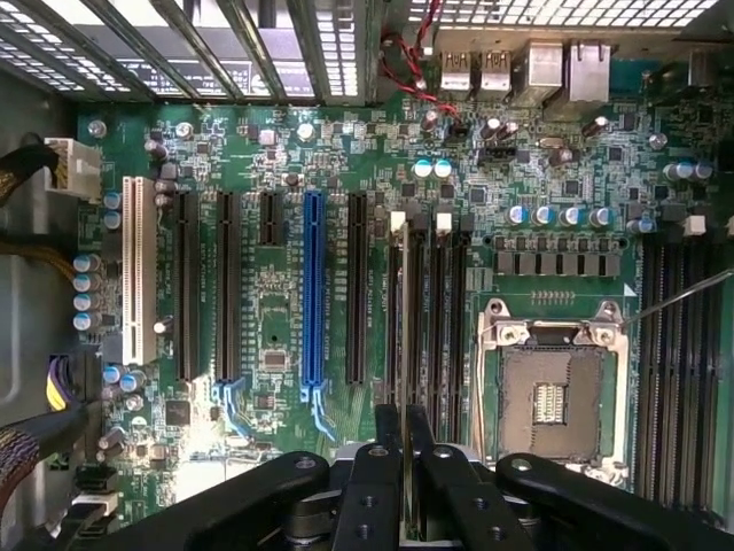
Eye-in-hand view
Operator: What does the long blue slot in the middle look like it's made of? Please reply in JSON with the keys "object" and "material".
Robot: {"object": "long blue slot", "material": "plastic"}
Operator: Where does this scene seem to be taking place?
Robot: It is inside an open metal computer case, looking down at a green circuit board.
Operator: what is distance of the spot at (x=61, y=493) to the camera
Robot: 8.5 inches
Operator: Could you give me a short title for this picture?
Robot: Robot gripper over a computer motherboard
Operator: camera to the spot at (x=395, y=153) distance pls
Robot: 8.5 inches
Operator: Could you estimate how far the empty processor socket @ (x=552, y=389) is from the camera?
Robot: 8.6 inches
